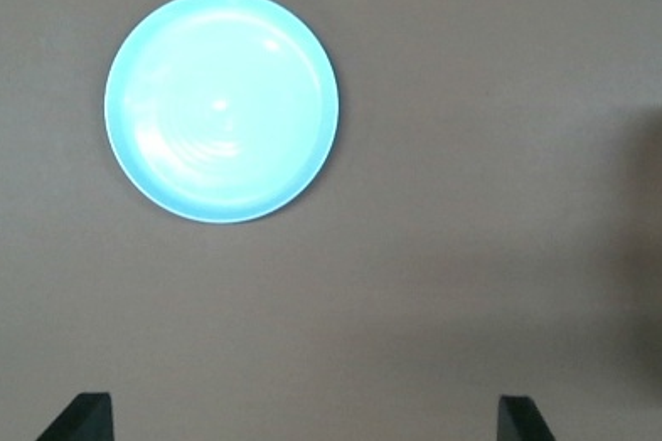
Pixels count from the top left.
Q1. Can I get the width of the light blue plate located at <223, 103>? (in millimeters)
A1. 185 millimeters.

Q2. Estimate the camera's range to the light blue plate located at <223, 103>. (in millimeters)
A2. 534 millimeters.

